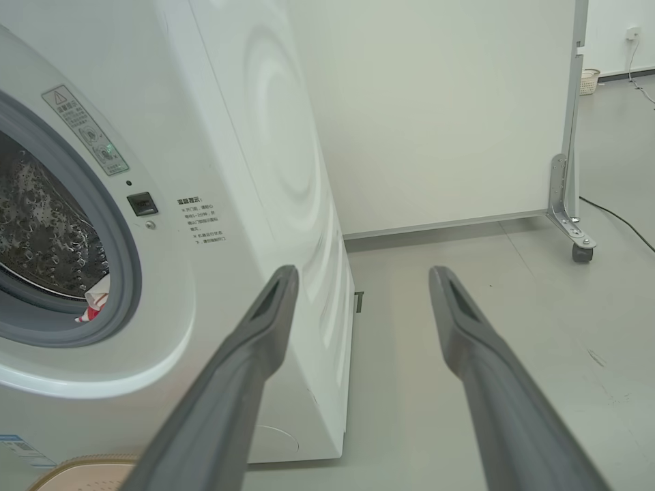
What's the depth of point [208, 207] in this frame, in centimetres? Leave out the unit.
30.3

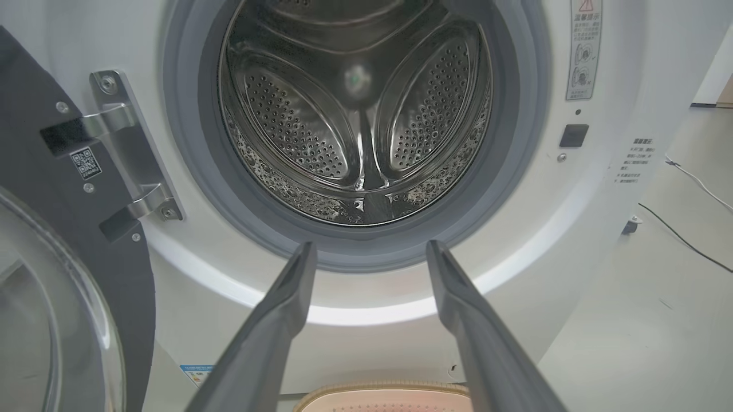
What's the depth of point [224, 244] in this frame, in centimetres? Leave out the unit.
31.4

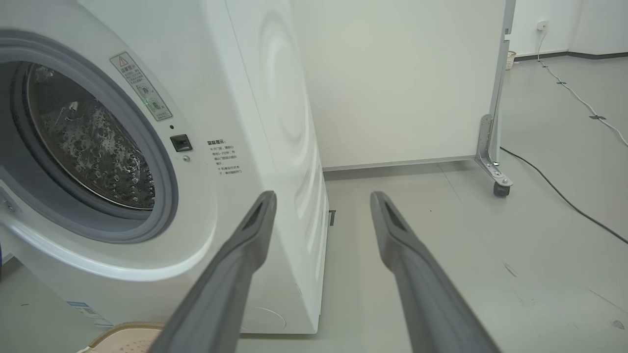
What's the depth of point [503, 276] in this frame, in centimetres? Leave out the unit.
56.7

